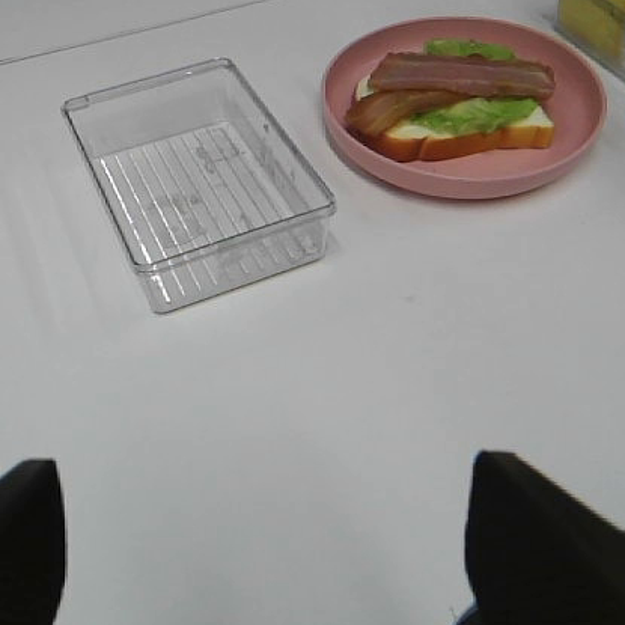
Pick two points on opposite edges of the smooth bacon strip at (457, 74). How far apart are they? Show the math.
Real size ≈ 13.4 cm
Edges: (374, 70), (553, 80)
Size in pixels = √((553 − 374)² + (80 − 70)²) = 179 px
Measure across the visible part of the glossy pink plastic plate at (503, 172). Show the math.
Real size ≈ 20.3 cm
Edges: (324, 108), (604, 108)
Size in pixels = 604 − 324 = 280 px
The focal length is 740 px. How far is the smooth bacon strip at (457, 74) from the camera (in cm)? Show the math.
Depth = focal length × real size ÷ size in pixels = 740 × 13.4 ÷ 179 = 55.4 cm
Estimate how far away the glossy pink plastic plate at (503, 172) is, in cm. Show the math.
Depth = focal length × real size ÷ size in pixels = 740 × 20.3 ÷ 280 = 53.6 cm
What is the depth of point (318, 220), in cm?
46.1
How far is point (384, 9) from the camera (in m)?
0.704
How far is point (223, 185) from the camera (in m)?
0.549
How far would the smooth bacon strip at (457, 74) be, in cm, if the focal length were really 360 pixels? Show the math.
Depth = focal length × real size ÷ size in pixels = 360 × 13.4 ÷ 179 = 26.9 cm
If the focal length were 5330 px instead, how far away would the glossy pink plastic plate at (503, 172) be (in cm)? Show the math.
Depth = focal length × real size ÷ size in pixels = 5330 × 20.3 ÷ 280 = 386.4 cm
